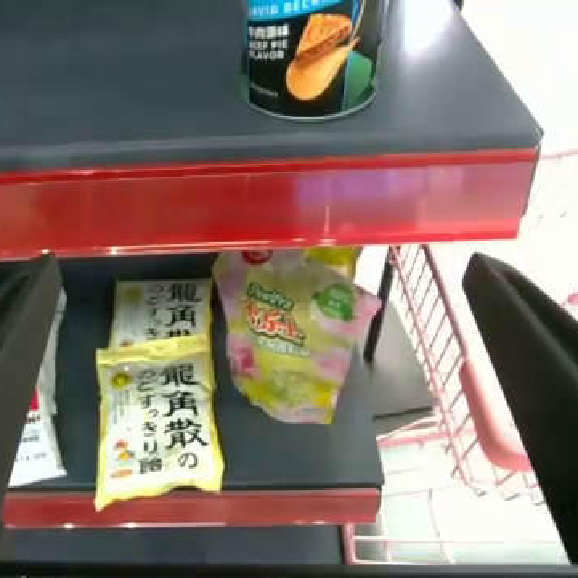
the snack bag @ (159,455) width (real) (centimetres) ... 12.8
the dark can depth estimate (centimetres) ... 21.7
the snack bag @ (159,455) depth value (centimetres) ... 56.8
